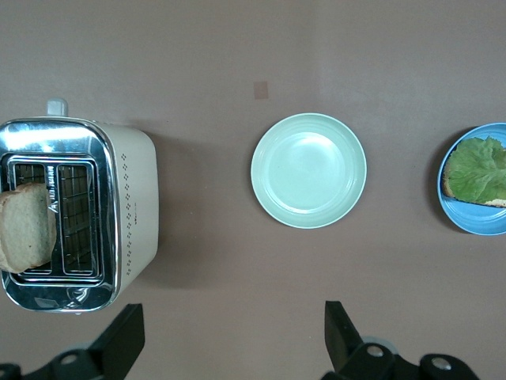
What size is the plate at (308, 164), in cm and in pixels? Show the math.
Actual span ≈ 20.0 cm
Edge pixels: (308, 113), (308, 228)
Apparent span = 228 - 113 = 115 px
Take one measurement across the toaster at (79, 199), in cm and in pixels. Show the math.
Actual span ≈ 24.8 cm
Edge pixels: (79, 119), (79, 313)
Apparent span = 313 - 119 = 194 px
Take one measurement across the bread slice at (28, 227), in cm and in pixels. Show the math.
Actual span ≈ 10.1 cm
Edge pixels: (28, 184), (28, 267)
Apparent span = 267 - 184 = 83 px
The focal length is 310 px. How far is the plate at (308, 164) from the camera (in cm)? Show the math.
Distance = focal length × actual span / apparent span = 310 × 20.0 / 115 = 53.9 cm
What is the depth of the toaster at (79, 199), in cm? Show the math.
Distance = focal length × actual span / apparent span = 310 × 24.8 / 194 = 39.6 cm
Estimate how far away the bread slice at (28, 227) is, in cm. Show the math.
Distance = focal length × actual span / apparent span = 310 × 10.1 / 83 = 37.7 cm
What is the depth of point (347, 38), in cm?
52.1
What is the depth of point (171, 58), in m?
0.524
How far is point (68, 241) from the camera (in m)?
0.395
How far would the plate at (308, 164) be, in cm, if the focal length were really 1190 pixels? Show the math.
Distance = focal length × actual span / apparent span = 1190 × 20.0 / 115 = 207.0 cm
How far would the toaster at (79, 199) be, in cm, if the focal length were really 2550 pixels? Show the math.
Distance = focal length × actual span / apparent span = 2550 × 24.8 / 194 = 326.0 cm
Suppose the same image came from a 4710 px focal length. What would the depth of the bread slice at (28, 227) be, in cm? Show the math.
Distance = focal length × actual span / apparent span = 4710 × 10.1 / 83 = 573.1 cm
